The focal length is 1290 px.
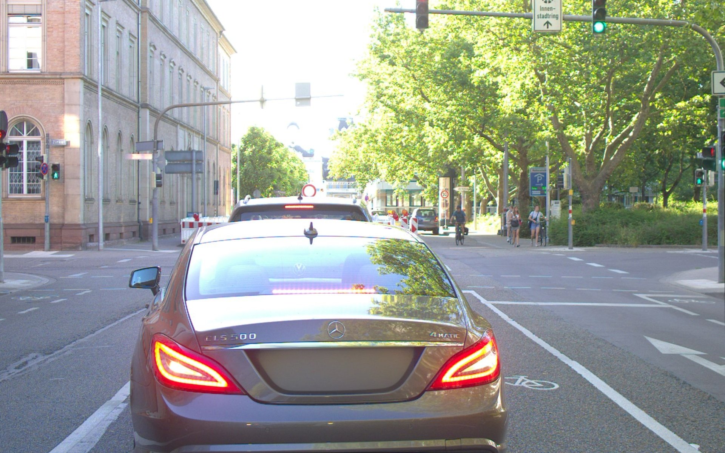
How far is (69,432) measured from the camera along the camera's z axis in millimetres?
8931

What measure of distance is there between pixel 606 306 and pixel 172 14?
144 ft

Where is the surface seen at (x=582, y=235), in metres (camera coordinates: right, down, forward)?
(8.57, 0.51, 49.89)

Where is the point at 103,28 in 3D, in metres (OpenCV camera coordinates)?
(-9.27, -6.94, 46.81)

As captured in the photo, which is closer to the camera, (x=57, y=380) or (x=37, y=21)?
(x=57, y=380)

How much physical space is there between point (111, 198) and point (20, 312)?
95.6 ft

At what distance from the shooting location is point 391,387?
226 inches

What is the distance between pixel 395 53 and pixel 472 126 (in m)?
6.02

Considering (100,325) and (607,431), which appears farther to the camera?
(100,325)

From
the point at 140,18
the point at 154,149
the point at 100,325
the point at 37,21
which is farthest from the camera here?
the point at 140,18

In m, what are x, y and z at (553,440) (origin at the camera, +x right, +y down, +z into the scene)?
(1.27, 1.43, 8.54)

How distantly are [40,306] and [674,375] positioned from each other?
11.7 m

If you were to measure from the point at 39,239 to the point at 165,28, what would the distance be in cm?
1749

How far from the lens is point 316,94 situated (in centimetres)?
4794

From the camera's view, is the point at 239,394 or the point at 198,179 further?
the point at 198,179

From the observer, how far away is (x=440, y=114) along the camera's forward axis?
2822 inches

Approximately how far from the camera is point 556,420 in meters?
9.42

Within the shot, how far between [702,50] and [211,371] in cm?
4208

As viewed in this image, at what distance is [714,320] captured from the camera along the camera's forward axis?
61.1 ft

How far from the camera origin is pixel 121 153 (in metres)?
50.0

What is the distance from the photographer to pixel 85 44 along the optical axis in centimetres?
4424

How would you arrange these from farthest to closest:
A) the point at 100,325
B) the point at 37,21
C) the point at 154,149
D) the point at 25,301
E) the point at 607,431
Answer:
the point at 154,149 → the point at 37,21 → the point at 25,301 → the point at 100,325 → the point at 607,431

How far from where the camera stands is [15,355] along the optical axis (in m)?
13.7
